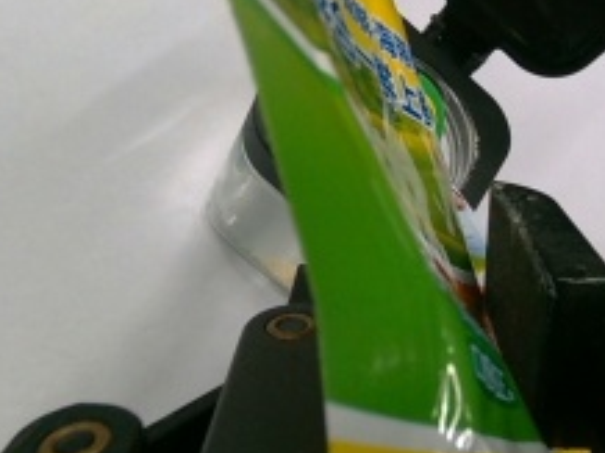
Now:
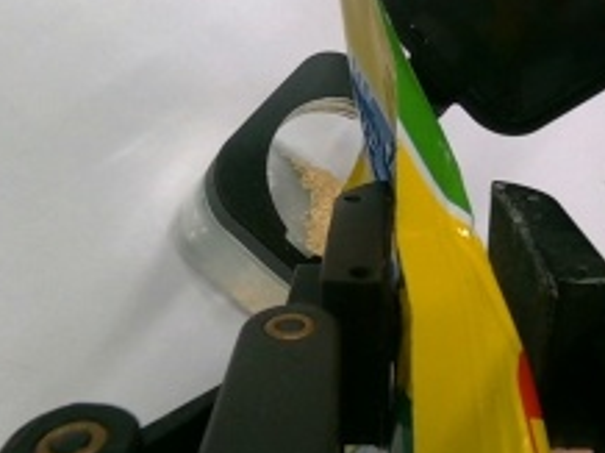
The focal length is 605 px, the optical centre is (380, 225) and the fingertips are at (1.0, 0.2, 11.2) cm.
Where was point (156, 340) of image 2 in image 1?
[195, 323]
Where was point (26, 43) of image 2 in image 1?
[58, 28]
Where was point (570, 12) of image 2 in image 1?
out of view
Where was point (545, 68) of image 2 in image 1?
out of view
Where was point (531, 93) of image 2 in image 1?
[576, 25]
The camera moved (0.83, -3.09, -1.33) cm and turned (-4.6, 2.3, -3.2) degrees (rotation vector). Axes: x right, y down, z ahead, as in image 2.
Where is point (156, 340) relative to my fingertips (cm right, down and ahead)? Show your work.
In image 1: (195, 323)
Lens distortion: small
Corrected for the turn = (195, 323) rotated by (4.6, -2.3, 3.2) degrees = (166, 264)
Shift in y = 264 − 340 = -76 px
Pixels from centre = 264 − 225 = 39 px
Depth = (focal length × move down − pixels from centre × move ahead) / shift = (605 × (-3.09) − 39 × (-1.33)) / (-76) = (-1869.45 − (-51.87)) / (-76) = -1817.58 / (-76) = 23.9 cm
Right of the camera = (x − centre x) × depth / focal length = (156 − 380) × 23.9 / 605 = -8.8 cm
Down from the camera = (y − centre y) × depth / focal length = (340 − 225) × 23.9 / 605 = 4.5 cm
From the fingertips = (right, down, depth) − fingertips = (-8.8, 4.5, 23.9) − (1.0, 0.2, 11.2) = (-9.8, 4.3, 12.7) cm
Between the fingers? no
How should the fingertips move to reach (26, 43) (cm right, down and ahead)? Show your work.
In image 1: (58, 28)
Lens distortion: small
Corrected for the turn = (58, 28) rotated by (4.6, -2.3, 3.2) degrees = (29, -52)
Shift in y = -52 − 43 = -95 px
Pixels from centre = -52 − 225 = -277 px
Depth = (focal length × move down − pixels from centre × move ahead) / shift = (605 × (-3.09) − (-277) × (-1.33)) / (-95) = (-1869.45 − 368.41) / (-95) = -2237.86 / (-95) = 23.6 cm
Right of the camera ≈ -14.0 cm
Down from the camera ≈ -7.2 cm
From the fingertips = (right, down, depth) − fingertips = (-14.0, -7.2, 23.6) − (1.0, 0.2, 11.2) = (-15.0, -7.4, 12.4) cm
Between the fingers? no
